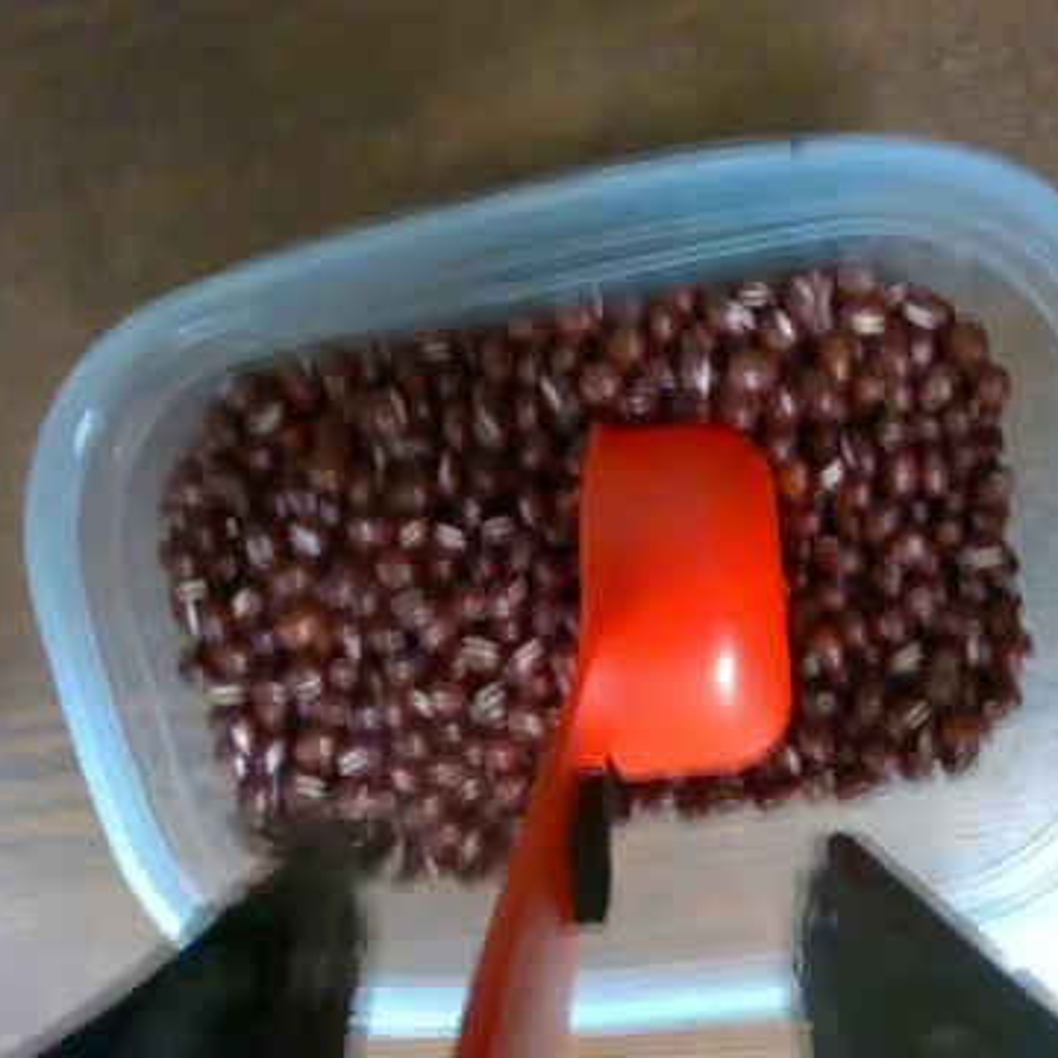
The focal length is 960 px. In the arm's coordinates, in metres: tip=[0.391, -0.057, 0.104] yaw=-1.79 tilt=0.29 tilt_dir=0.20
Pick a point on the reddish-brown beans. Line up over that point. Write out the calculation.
Reddish-brown beans: at (368, 589)
Spot straight below the gripper: (592, 876)
Error right in the image ≈ -0.043 m
Error up in the image ≈ 0.016 m
Image right, in the arm's axes = (cos(yaw), sin(yaw)) = (cos(-1.79), sin(-1.79)) = (-0.217, -0.976)
Image up, in the arm's axes = (-sin(yaw), cos(yaw)) = (0.976, -0.217)
Move = error right * image right + error up * image up = -0.043 * (-0.217, -0.976) + 0.016 * (0.976, -0.217) = (0.025, 0.038) m
Target = tip + move = (0.391, -0.057) + (0.025, 0.038) = (0.416, -0.019) m
Length of the move = sqrt(0.025^2 + 0.038^2) = 0.045 m
Lined up before the move (within 0.02 m)? 0.045 >= 0.02, so no
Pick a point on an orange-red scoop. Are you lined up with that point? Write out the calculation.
Orange-red scoop: at (686, 589)
Spot straight below the gripper: (592, 876)
Error right in the image ≈ 0.007 m
Error up in the image ≈ 0.020 m
Image right, in the arm's axes = (cos(yaw), sin(yaw)) = (cos(-1.79), sin(-1.79)) = (-0.217, -0.976)
Image up, in the arm's axes = (-sin(yaw), cos(yaw)) = (0.976, -0.217)
Move = error right * image right + error up * image up = 0.007 * (-0.217, -0.976) + 0.020 * (0.976, -0.217) = (0.018, -0.011) m
Target = tip + move = (0.391, -0.057) + (0.018, -0.011) = (0.409, -0.068) m
Length of the move = sqrt(0.018^2 + (-0.011)^2) = 0.021 m
Lined up (within 0.02 m)? 0.021 >= 0.02, so no
